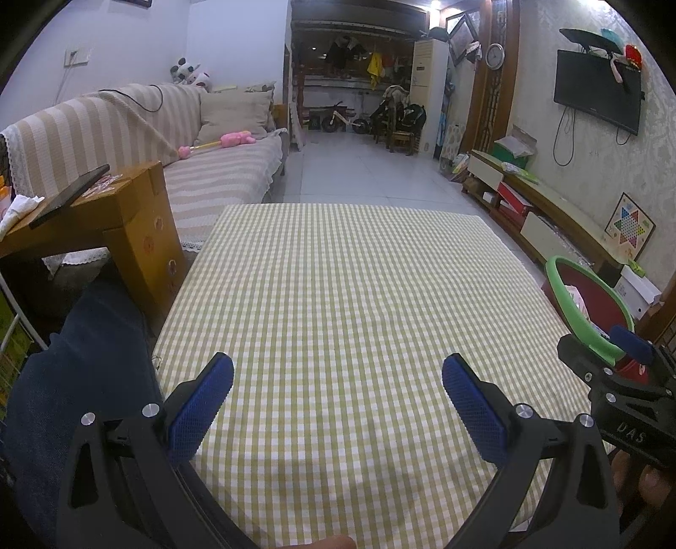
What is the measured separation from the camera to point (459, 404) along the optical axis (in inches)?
3.53

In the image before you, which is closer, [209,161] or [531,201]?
[209,161]

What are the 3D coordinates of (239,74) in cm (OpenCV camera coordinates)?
(-76.6, -160.7, 139.0)

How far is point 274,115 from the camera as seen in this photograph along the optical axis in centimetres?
158.8

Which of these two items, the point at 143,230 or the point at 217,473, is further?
the point at 143,230

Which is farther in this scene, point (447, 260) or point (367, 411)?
point (447, 260)

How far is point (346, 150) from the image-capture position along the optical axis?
9.038 feet

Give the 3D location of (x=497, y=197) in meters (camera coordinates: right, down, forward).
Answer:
(1.121, -0.623, 1.526)

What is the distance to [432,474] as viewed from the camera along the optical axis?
6.01 inches

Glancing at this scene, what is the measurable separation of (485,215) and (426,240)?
165.1 cm

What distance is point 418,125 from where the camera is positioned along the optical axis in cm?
262.0

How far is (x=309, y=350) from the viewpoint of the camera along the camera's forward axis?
239 millimetres

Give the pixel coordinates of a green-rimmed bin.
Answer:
(592, 304)

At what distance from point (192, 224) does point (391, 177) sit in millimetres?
1888

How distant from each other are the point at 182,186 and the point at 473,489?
0.991 m

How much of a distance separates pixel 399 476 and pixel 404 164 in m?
2.775

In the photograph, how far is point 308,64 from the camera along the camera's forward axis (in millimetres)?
3049

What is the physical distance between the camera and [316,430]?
0.592ft
